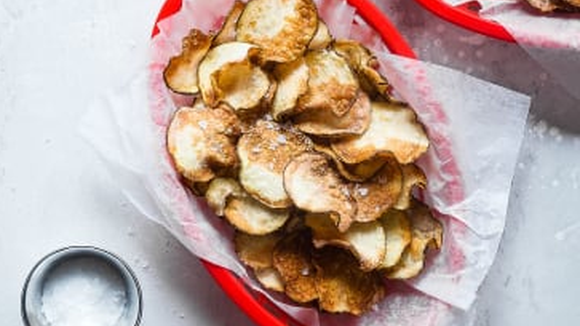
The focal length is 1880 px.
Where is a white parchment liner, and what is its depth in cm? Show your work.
Pixel: (448, 166)
Endpoints: (150, 55), (486, 269)
Apparent size = sqrt((486 - 150)**2 + (269 - 55)**2) = 398 px
Physical size ~ 21.0 cm
Distance from the camera = focal length * physical size / apparent size = 1880 * 21.0 / 398 = 99.2 cm
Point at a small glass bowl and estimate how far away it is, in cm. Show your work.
Pixel: (82, 304)
Endpoints: (21, 302), (141, 307)
Apparent size = sqrt((141 - 21)**2 + (307 - 302)**2) = 120 px
Physical size ~ 6.3 cm
Distance from the camera = focal length * physical size / apparent size = 1880 * 6.3 / 120 = 98.7 cm
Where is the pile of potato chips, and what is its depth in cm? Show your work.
Pixel: (301, 154)
Endpoints: (224, 19), (384, 294)
Apparent size = sqrt((384 - 224)**2 + (294 - 19)**2) = 318 px
Physical size ~ 16.5 cm
Distance from the camera = focal length * physical size / apparent size = 1880 * 16.5 / 318 = 97.5 cm
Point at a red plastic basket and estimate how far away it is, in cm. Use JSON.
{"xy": [232, 280], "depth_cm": 97.1}
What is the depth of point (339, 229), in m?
0.968
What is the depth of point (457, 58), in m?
1.032
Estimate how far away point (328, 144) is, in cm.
98.6
